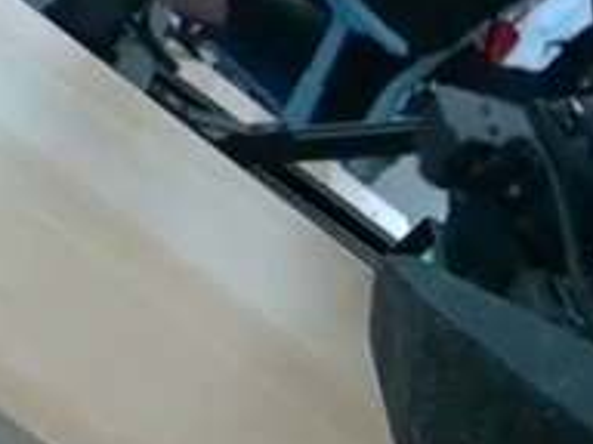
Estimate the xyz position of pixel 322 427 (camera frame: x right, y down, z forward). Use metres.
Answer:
(0.006, 0.061, 0.312)

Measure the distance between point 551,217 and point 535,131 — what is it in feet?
0.148

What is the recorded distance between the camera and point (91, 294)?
273 mm

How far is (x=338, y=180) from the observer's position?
869 mm

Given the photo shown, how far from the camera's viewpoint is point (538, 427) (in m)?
0.082

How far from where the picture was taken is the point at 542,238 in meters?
0.499

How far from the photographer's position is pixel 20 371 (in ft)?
0.760

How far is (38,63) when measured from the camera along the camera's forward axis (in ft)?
1.140

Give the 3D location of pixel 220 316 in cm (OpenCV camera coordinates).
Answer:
(-2.4, 2.9, 31.4)

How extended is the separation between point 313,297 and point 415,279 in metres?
0.267

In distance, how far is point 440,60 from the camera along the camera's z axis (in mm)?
2099

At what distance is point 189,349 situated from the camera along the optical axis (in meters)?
0.289

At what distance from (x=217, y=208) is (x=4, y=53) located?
0.095m

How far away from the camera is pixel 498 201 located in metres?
0.498

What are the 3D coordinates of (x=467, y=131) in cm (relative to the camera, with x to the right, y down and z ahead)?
(7.8, -4.4, 49.4)
